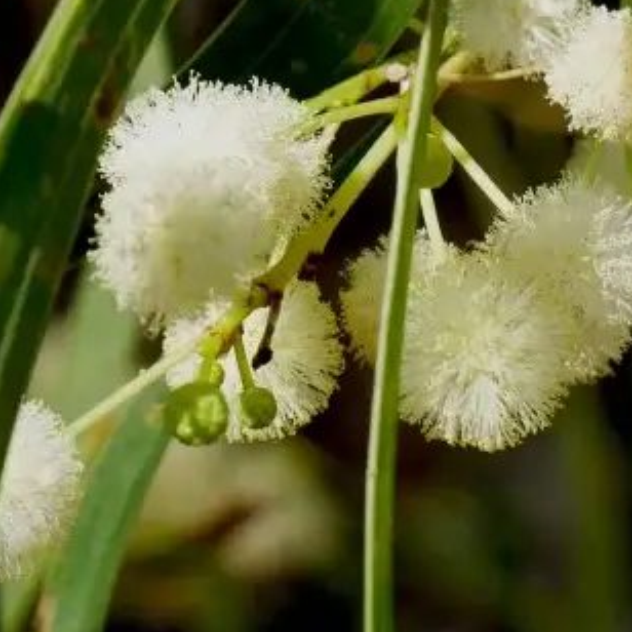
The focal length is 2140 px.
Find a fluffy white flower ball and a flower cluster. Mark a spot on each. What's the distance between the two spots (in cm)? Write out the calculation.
Fluffy white flower ball: at (202, 191), depth ≈ 8.6 cm
Flower cluster: at (518, 310), depth ≈ 9.2 cm
Offset in the image plane ≈ 1.4 cm
Depth offset = 9.2 − 8.6 = 0.6 cm
Distance = √(offset in the image plane² + depth offset²) = √(1.4² + 0.6²) = 1.5 cm
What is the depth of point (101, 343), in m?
0.120
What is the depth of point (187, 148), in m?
0.087
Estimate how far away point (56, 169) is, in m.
0.084
